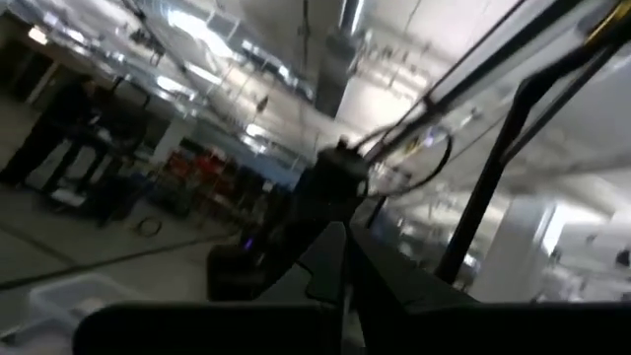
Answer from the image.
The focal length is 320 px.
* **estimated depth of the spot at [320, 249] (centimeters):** 8.4
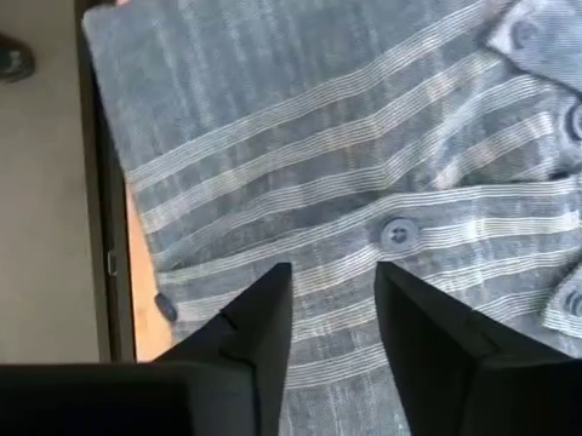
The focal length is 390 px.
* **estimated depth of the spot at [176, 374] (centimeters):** 3.5
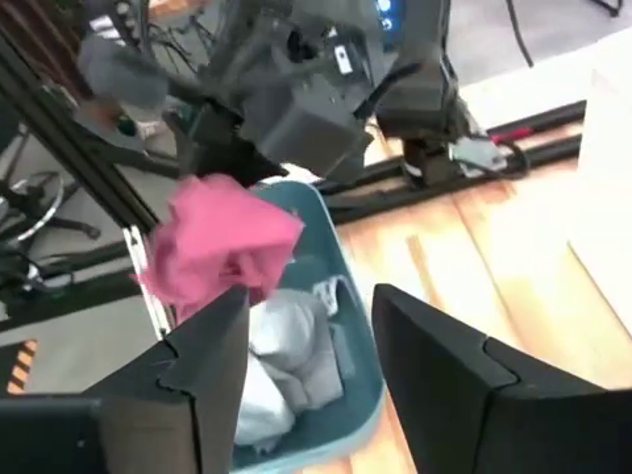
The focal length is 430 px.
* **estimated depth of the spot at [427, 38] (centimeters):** 41.8
